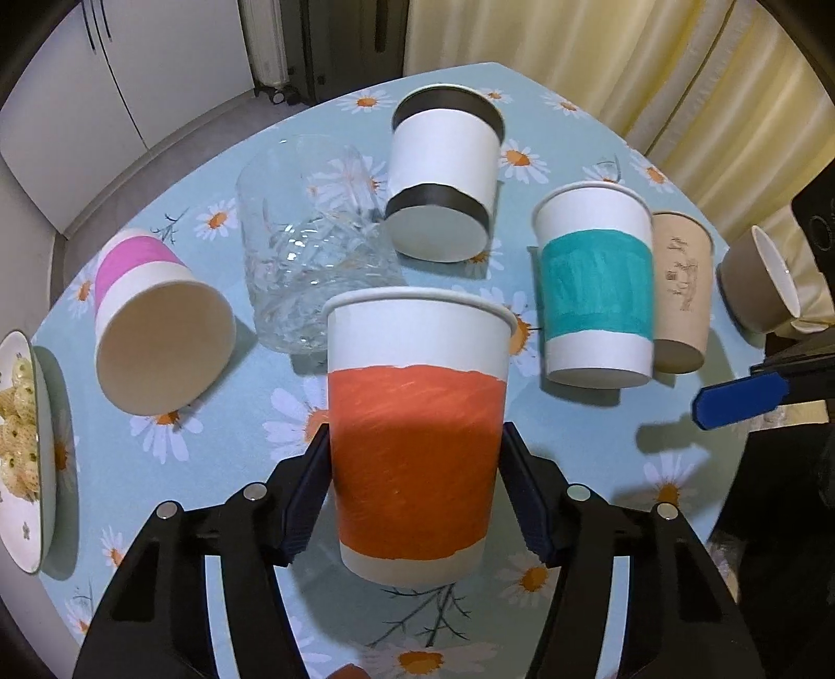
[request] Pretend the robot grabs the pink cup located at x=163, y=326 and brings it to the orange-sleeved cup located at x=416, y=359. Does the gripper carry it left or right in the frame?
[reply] Right
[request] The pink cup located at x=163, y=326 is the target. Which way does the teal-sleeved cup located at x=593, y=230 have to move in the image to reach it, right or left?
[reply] Left
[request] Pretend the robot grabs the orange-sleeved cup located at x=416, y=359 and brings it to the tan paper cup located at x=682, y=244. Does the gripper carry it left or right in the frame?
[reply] Right
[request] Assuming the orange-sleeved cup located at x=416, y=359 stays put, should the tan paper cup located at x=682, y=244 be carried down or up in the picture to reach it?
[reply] Down
